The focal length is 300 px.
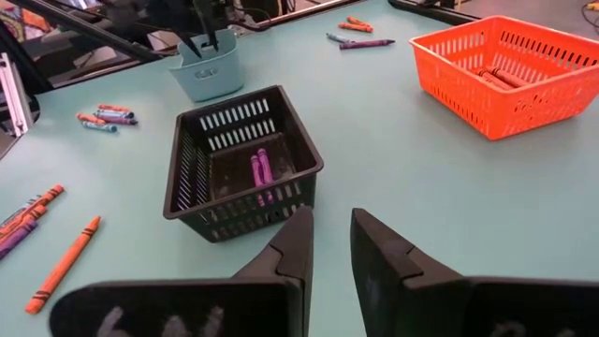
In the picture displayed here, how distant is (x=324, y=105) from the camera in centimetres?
37.9

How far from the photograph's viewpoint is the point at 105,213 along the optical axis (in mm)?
299

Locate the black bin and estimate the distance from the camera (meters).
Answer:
[239,159], 0.322 meters

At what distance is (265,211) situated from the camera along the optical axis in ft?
0.739

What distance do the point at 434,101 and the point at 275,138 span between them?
180 mm

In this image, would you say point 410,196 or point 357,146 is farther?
point 357,146

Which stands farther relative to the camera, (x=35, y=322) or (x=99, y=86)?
(x=99, y=86)

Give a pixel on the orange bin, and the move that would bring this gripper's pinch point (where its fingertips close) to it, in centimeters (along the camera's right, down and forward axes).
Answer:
(496, 65), offset (21.5, -14.2, 24.8)

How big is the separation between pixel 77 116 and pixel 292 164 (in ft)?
1.374

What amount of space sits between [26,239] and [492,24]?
0.534m

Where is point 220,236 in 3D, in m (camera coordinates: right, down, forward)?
(-0.063, 0.049, 0.232)

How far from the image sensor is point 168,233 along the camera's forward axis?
10.30 inches

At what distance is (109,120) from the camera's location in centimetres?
46.6

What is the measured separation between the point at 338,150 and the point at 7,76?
59.3cm

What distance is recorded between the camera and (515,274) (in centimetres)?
18.0

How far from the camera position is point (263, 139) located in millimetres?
342

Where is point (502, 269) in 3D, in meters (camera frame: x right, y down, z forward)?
(0.120, 0.059, 0.184)

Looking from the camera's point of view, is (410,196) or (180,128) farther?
(180,128)

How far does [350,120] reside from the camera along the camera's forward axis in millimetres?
341
